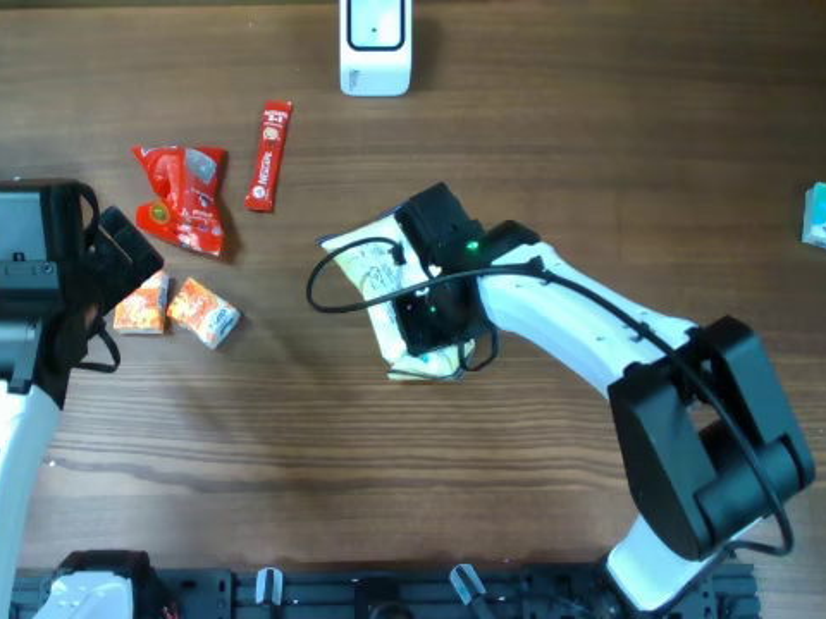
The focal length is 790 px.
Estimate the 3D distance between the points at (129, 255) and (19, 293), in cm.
15.4
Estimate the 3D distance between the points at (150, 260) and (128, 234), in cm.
2.9
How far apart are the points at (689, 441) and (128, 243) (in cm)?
46.3
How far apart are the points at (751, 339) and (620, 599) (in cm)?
32.9
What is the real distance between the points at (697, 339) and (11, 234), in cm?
44.6
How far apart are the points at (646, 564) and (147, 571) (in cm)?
42.6
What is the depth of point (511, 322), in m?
0.616
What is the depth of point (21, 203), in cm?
51.8
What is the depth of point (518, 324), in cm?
60.8
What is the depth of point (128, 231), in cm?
67.3
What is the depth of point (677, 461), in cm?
45.5
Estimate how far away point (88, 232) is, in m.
0.649
